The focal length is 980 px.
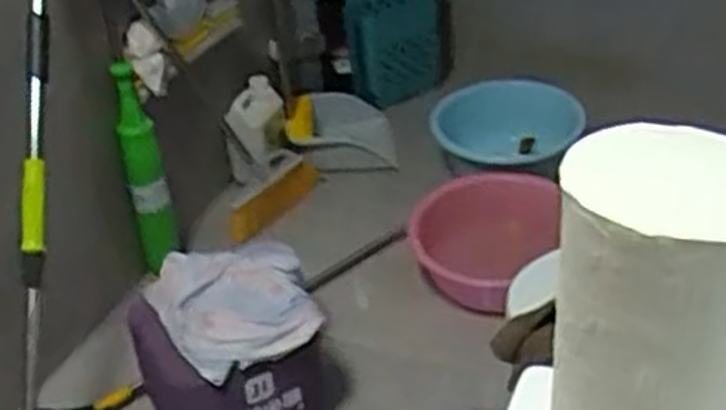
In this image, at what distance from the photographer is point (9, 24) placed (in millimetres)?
1554

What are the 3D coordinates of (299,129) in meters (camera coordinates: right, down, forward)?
(-0.154, -0.181, 2.362)

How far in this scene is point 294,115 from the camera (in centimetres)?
237.8

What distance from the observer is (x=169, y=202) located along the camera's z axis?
1936 millimetres

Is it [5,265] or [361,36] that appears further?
[361,36]

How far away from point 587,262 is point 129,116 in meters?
1.55

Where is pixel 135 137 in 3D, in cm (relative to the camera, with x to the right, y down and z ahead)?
(-44.1, -13.1, 190.1)

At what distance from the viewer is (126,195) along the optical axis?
1.96 m

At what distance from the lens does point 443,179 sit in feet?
7.47

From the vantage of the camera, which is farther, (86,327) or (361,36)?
(361,36)

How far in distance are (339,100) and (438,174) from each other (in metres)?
0.36

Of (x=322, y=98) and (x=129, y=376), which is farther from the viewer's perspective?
(x=322, y=98)

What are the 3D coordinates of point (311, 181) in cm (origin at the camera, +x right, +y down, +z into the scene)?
(-12.6, -5.6, 236.7)

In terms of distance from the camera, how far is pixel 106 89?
1.87 meters

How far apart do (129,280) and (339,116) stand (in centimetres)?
72.5

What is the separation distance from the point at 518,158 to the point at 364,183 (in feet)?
1.33

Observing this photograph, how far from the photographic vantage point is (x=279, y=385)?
158.3 centimetres

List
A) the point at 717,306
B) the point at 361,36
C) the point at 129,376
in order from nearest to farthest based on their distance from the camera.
1. the point at 717,306
2. the point at 129,376
3. the point at 361,36

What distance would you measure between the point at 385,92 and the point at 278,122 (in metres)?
0.39

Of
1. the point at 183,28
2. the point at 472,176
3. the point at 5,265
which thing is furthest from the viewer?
the point at 472,176

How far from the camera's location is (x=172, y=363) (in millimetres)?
1565

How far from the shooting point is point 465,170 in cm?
224.3

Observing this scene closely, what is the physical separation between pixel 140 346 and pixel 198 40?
744mm
